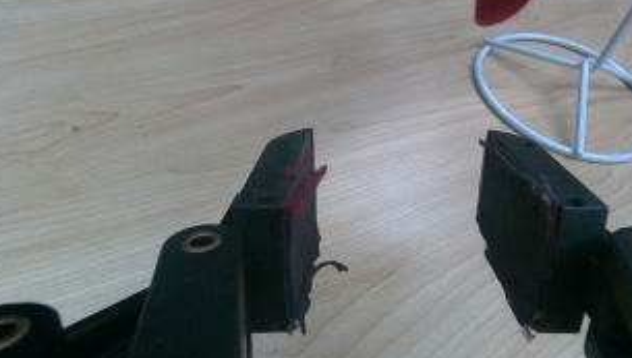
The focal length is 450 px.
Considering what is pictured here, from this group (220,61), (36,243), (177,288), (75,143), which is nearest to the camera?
(177,288)

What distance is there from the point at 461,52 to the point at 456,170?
0.122 meters

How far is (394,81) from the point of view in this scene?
0.976 ft

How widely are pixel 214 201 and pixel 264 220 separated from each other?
0.513ft

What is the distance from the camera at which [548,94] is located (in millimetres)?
306

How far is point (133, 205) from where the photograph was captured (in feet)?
0.724

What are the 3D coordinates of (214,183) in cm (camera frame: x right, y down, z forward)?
(-5.0, 0.2, 23.3)

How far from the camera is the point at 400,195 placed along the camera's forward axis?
0.780 feet

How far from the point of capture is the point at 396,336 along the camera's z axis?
191 millimetres

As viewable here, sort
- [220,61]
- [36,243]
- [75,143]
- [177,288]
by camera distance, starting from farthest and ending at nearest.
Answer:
[220,61]
[75,143]
[36,243]
[177,288]

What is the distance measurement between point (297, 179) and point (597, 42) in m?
0.389

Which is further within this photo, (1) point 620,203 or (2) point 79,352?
(1) point 620,203

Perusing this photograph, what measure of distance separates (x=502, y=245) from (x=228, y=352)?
0.061 meters

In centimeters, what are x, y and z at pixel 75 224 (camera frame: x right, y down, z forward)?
(-10.7, 2.0, 21.2)

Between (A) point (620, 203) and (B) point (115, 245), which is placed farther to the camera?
(A) point (620, 203)

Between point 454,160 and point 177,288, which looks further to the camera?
point 454,160

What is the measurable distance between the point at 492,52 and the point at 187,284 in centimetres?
32.8

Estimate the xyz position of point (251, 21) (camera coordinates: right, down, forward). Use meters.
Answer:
(-0.046, -0.114, 0.324)

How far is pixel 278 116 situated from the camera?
0.267 metres

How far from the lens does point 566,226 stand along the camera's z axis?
7.0 cm

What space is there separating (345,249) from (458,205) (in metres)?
0.069

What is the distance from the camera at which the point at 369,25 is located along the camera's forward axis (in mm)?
338

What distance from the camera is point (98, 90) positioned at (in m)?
0.267
